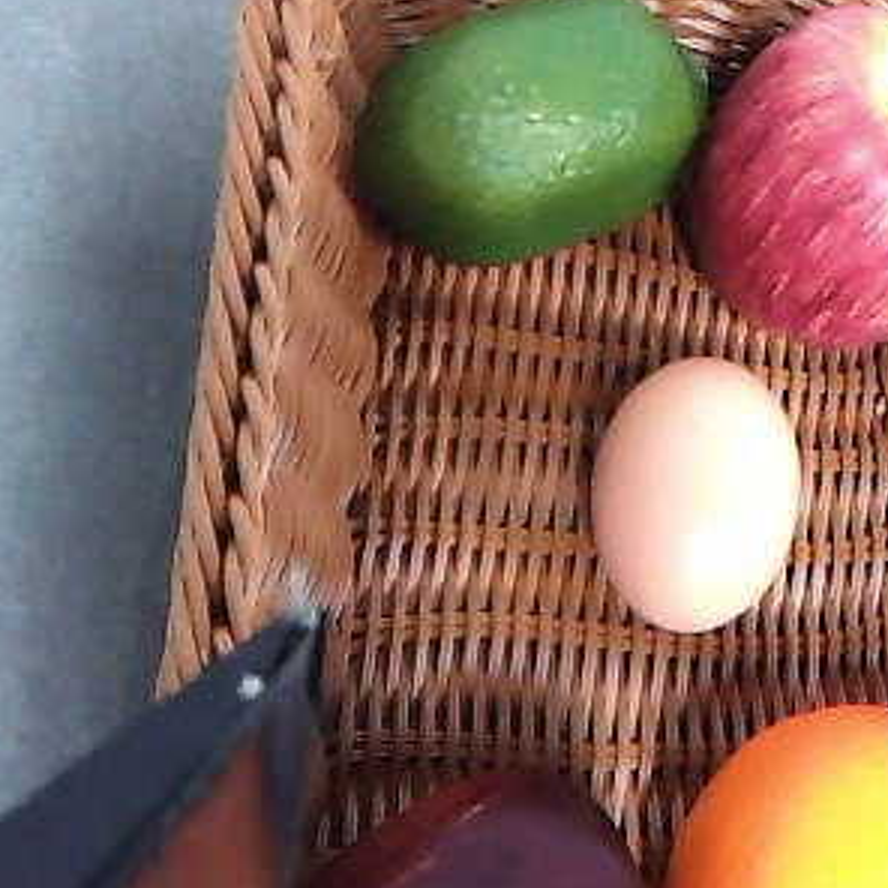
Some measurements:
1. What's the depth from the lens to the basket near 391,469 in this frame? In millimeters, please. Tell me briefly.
The depth of the basket near 391,469 is 293 mm.
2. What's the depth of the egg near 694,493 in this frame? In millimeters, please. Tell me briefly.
The depth of the egg near 694,493 is 276 mm.
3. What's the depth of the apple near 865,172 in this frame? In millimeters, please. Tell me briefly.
The depth of the apple near 865,172 is 279 mm.
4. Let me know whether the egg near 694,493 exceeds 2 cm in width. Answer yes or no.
Yes.
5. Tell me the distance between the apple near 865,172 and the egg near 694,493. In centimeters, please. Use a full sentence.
A straight line from the apple near 865,172 to the egg near 694,493 would be 7.4 cm long.
